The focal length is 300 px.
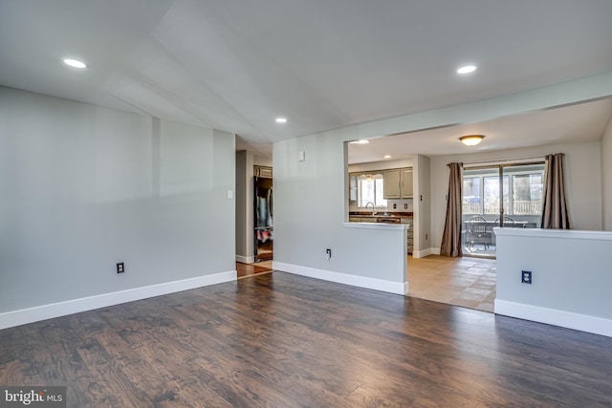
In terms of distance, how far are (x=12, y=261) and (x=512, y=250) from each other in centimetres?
493

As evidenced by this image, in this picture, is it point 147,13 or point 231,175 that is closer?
point 147,13

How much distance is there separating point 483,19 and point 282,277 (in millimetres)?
3996

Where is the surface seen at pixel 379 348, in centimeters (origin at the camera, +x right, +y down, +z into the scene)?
(57, 113, 239)

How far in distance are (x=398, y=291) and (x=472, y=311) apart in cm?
87

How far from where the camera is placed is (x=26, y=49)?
223 cm

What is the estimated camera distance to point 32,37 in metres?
2.08

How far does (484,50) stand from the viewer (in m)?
2.24

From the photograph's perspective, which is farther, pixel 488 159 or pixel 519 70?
pixel 488 159

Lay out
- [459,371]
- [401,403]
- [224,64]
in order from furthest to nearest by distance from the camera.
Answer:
[224,64], [459,371], [401,403]

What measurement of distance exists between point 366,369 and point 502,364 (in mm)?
967

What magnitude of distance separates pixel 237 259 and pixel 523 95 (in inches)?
207

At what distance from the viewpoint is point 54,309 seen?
3129 millimetres

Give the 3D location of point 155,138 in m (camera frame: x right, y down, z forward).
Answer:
(-1.94, -0.85, 3.93)

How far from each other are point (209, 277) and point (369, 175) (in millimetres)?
5053

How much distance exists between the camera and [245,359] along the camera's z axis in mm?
2219

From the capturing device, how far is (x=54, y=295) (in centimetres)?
314

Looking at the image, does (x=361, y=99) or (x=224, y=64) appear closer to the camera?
(x=224, y=64)

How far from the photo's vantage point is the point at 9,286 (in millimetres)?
2896

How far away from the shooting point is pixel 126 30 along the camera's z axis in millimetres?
2037

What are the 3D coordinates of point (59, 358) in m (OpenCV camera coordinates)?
(-1.82, 1.14, 2.25)

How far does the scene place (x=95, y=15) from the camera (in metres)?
1.87

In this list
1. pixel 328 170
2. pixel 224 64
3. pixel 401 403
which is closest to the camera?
pixel 401 403
